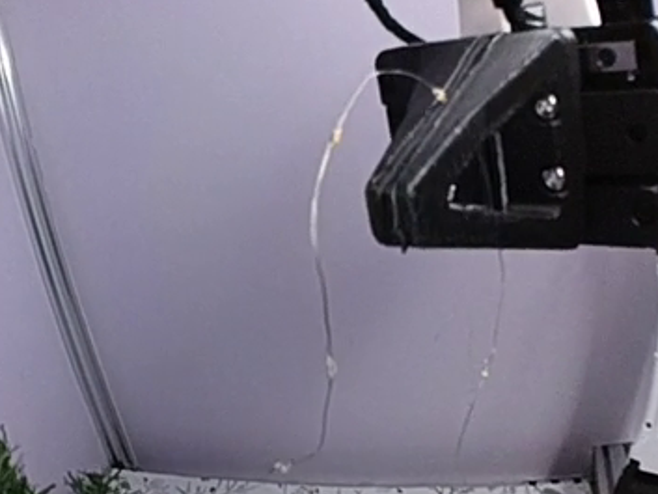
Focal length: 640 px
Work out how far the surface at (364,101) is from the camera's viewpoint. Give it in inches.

It's about 27.6 inches away.

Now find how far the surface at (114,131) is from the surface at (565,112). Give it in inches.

I'd say 28.6 inches.

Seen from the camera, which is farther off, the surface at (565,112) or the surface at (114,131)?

The surface at (114,131) is more distant.

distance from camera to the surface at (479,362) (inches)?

Depth: 30.5 inches.

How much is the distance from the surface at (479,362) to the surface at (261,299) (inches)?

Straight line: 11.4 inches.

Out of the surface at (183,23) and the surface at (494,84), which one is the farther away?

The farther one is the surface at (183,23).

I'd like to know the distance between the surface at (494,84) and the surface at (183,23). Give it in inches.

It's about 25.4 inches.

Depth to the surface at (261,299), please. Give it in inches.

32.3 inches, roughly.

